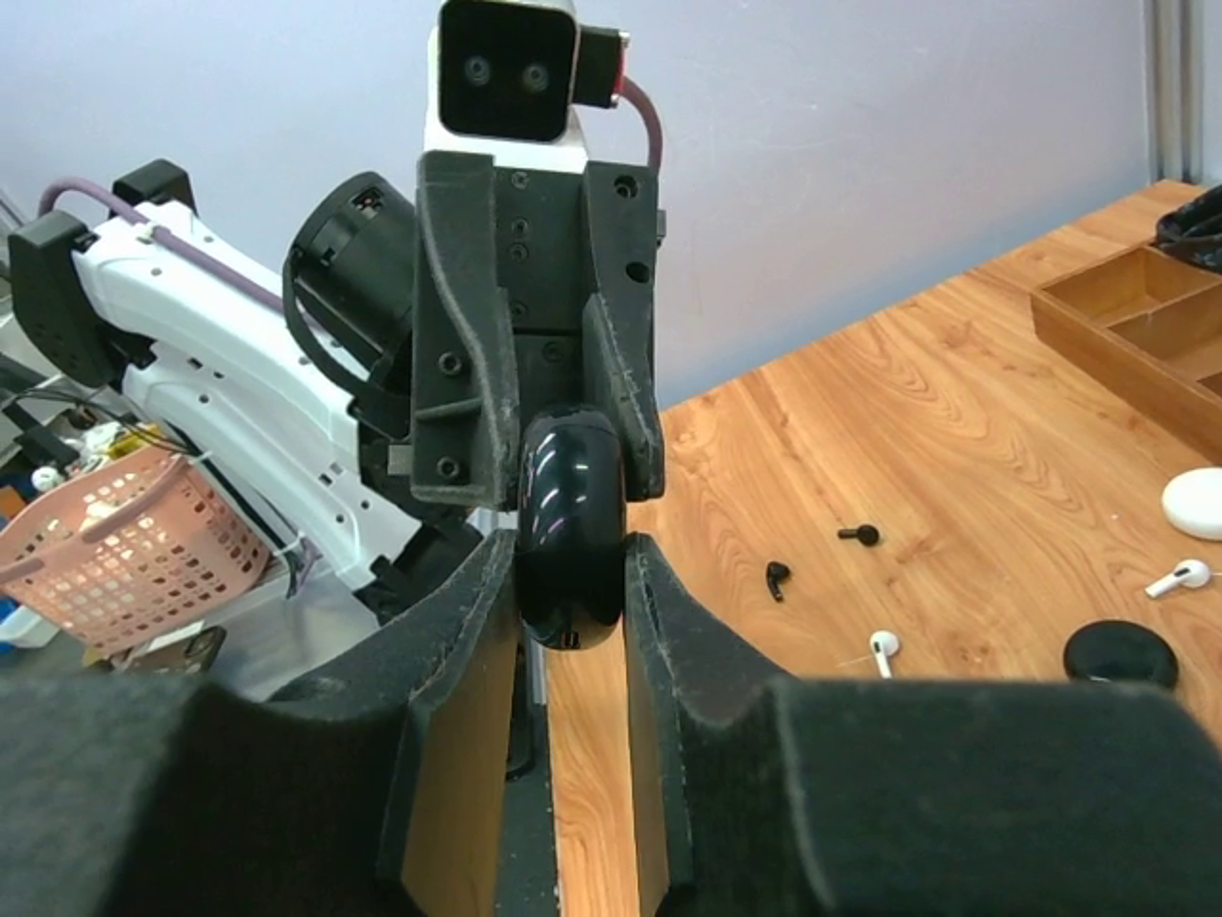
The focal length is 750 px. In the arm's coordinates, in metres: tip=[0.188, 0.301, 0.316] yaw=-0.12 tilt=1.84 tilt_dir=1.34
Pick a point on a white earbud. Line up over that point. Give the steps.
White earbud: at (1190, 574)
Where the gripper would land: (573, 551)
Offset right in the picture ≈ 0.233 m
Offset up in the picture ≈ 0.187 m (measured parallel to the ground, though from here the point appears below the landing spot)
Picture right, in the arm's axes = (cos(yaw), sin(yaw)) = (cos(-0.12), sin(-0.12)) = (0.993, -0.120)
Picture up, in the arm's axes = (-sin(yaw), cos(yaw)) = (0.120, 0.993)
Move = offset right × picture right + offset up × picture up = 0.233 × (0.993, -0.120) + 0.187 × (0.120, 0.993) = (0.254, 0.158) m
Target = tip + move = (0.188, 0.301) + (0.254, 0.158) = (0.442, 0.459) m
Length of the move = √(0.254² + 0.158²) = 0.299 m
Lined up to begin with (within 0.02 m)? 0.299 ≥ 0.02, so no
